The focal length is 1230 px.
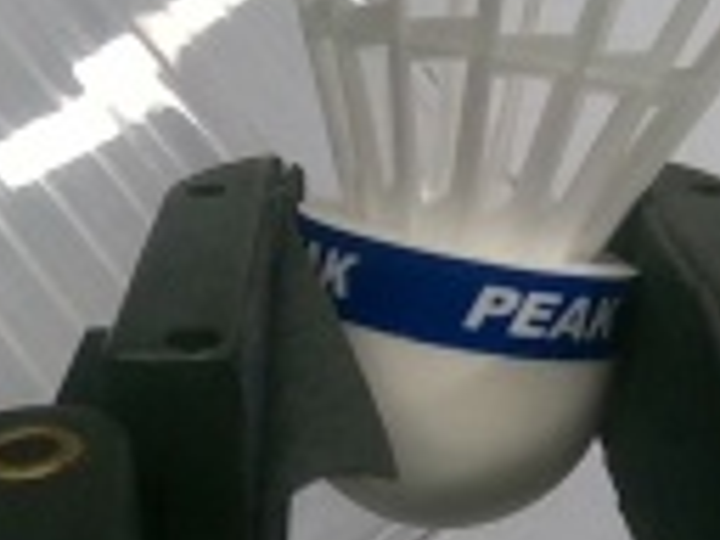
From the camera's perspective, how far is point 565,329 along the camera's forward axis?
97 mm

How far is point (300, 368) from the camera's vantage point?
0.322 feet

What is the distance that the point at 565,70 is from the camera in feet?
0.293

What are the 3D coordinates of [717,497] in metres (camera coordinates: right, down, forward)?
(0.025, 0.016, 0.083)

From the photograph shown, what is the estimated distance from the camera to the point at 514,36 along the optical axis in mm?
88

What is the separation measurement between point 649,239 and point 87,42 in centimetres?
15.2

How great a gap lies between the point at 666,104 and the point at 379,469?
0.037 metres

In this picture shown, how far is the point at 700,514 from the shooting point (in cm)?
8.6

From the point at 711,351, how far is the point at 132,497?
0.133 feet

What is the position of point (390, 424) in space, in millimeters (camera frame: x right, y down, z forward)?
(3, 13, 99)

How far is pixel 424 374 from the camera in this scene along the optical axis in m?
0.097

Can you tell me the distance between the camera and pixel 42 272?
213 mm

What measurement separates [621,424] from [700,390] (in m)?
0.016

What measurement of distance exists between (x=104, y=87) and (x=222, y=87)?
0.021 m

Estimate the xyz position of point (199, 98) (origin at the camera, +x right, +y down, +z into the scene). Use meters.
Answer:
(-0.029, -0.031, 0.226)

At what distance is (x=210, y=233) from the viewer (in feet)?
0.327

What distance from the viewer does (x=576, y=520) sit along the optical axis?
214 mm
